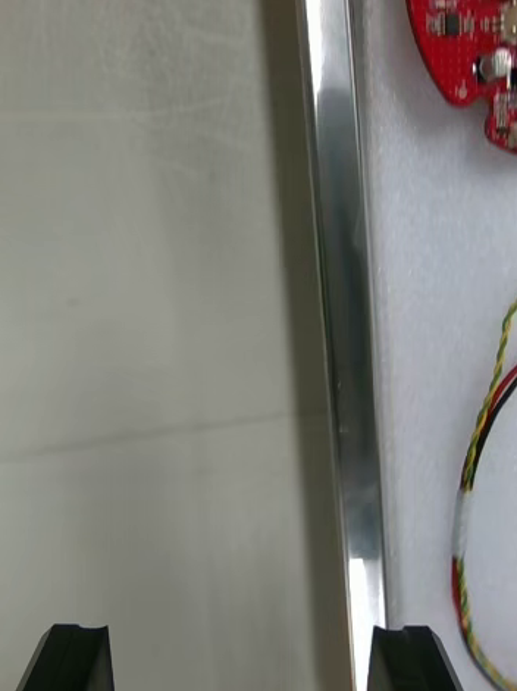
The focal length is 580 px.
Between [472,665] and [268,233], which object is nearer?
[268,233]

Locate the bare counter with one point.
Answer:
(93, 258)

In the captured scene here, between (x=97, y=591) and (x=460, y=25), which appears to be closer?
(x=460, y=25)

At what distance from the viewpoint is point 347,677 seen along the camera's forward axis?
0.205m

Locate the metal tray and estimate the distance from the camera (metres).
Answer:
(344, 333), 0.177 metres

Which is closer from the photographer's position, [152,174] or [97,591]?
[152,174]

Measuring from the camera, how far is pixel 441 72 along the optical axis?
6.45 inches

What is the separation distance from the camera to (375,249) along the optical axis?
6.99 inches

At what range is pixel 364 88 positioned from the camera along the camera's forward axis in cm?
16.9

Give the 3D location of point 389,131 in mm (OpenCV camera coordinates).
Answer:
(38, -62, 172)

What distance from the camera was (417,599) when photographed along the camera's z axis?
20.2cm

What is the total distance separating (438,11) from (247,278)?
0.089m

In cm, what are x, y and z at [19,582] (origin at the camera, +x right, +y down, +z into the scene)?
(-7.7, 7.6, 18.1)

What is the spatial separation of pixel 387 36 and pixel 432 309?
80mm

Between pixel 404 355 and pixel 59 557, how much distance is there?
128mm

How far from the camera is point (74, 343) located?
0.562ft

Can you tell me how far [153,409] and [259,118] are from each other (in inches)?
3.59

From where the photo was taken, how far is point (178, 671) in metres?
0.197

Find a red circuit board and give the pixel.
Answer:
(504,11)

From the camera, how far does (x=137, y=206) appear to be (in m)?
0.167
